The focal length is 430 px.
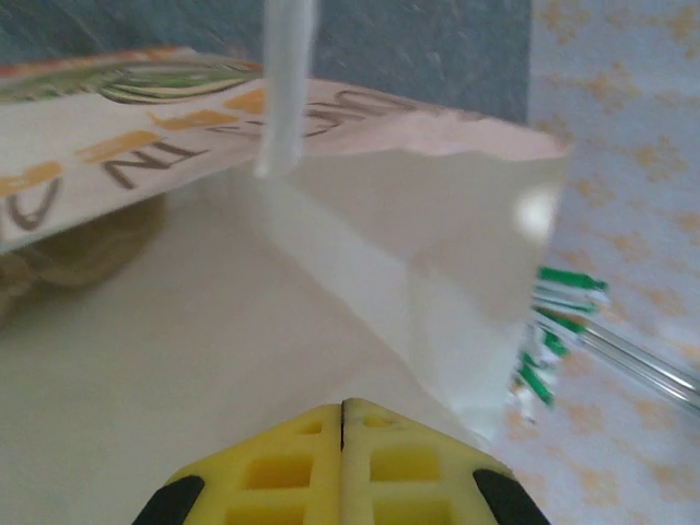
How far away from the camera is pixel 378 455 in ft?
0.228

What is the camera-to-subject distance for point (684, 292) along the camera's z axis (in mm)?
555

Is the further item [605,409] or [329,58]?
[605,409]

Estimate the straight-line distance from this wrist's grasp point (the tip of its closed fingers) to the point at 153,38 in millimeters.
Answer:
273

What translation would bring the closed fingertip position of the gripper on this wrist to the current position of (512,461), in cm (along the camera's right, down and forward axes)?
(25.4, 26.6, 55.7)

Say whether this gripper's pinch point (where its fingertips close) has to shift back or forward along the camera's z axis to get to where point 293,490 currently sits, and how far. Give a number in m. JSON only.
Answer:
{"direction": "back", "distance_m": 0.034}

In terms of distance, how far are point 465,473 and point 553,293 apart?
1.247ft

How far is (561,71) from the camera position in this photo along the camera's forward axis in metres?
0.494

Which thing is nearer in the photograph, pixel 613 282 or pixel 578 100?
pixel 578 100

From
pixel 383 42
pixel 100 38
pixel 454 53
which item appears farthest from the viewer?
pixel 454 53

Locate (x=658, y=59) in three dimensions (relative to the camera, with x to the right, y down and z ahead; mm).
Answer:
(306, -198, 415)

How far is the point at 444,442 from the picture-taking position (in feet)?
0.232

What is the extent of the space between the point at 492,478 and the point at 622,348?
76.6cm

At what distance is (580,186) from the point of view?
1.891 feet

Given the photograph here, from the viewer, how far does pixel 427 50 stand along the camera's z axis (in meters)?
0.406

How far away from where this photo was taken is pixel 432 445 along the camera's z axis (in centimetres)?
7.0

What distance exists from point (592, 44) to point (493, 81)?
102 millimetres

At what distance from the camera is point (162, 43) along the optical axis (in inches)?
10.64

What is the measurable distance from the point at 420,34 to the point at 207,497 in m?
0.422

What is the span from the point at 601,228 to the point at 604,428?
30.6 centimetres

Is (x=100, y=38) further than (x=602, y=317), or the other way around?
(x=602, y=317)

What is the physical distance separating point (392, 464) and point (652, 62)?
1.682 ft

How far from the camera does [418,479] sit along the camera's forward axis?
7.2 centimetres

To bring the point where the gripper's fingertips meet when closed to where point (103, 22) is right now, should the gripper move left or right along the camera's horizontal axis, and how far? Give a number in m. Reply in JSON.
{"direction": "left", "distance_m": 0.141}

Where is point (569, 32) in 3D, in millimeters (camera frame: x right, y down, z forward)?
(243, -250, 460)

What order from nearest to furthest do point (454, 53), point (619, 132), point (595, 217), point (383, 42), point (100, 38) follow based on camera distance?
point (100, 38) → point (383, 42) → point (454, 53) → point (619, 132) → point (595, 217)

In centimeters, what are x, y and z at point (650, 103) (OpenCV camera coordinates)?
(31.9, -16.7, 44.4)
